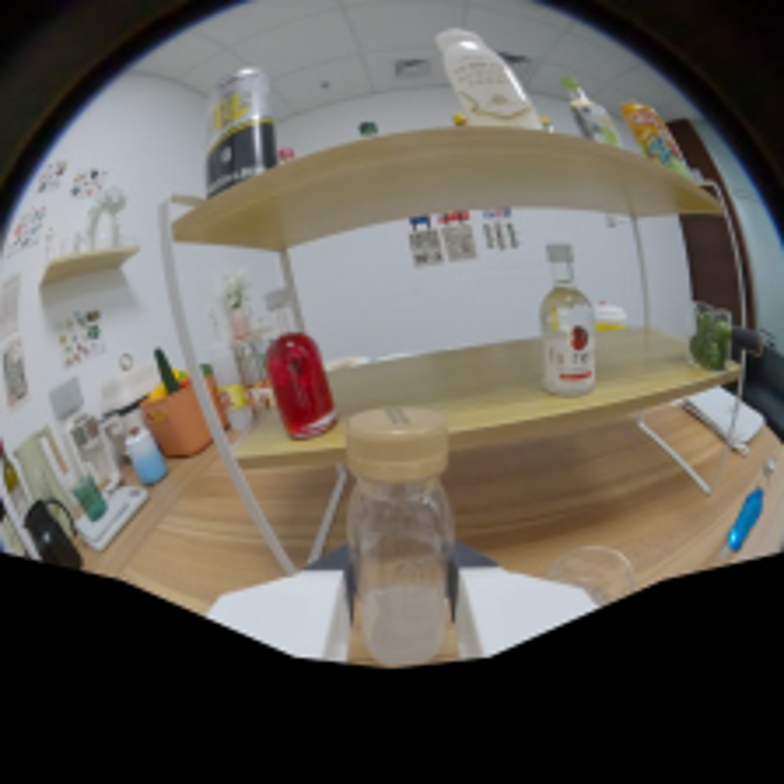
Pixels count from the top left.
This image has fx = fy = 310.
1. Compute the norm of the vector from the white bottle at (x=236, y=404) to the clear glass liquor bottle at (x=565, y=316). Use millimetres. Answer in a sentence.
Measured point to point, the white bottle at (x=236, y=404) and the clear glass liquor bottle at (x=565, y=316) are 689 mm apart.
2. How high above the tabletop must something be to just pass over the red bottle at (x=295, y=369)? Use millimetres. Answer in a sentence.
Measured up from the tabletop, the highest point of the red bottle at (x=295, y=369) is at 250 mm.
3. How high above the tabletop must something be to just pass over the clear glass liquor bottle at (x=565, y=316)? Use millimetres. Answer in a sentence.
Measured up from the tabletop, the highest point of the clear glass liquor bottle at (x=565, y=316) is at 252 mm.
